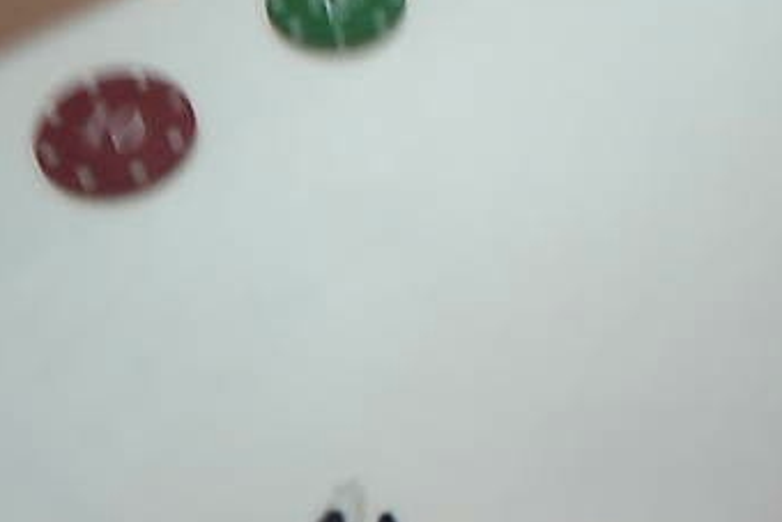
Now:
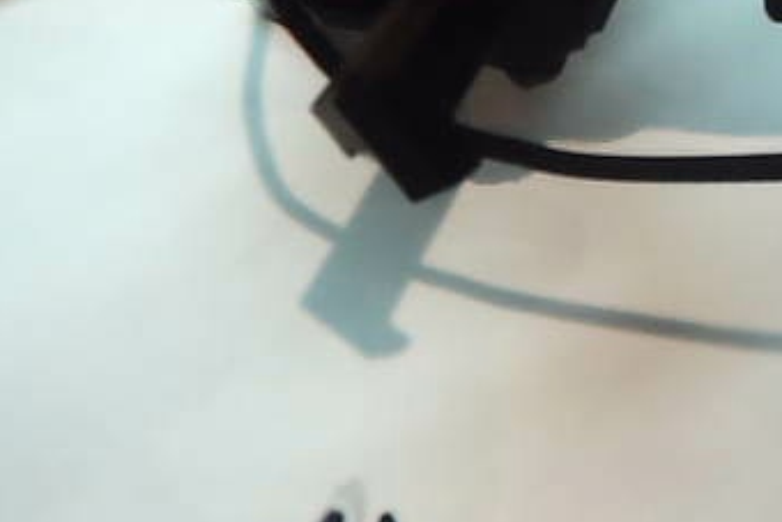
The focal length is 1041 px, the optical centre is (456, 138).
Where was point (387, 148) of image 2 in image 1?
moved
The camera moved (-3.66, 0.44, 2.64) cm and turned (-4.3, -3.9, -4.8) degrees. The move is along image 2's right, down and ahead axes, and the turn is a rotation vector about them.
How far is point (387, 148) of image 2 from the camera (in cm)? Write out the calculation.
Match in image 1: it moved, so can't triangulate
Estimated depth ≈ 12.8 cm
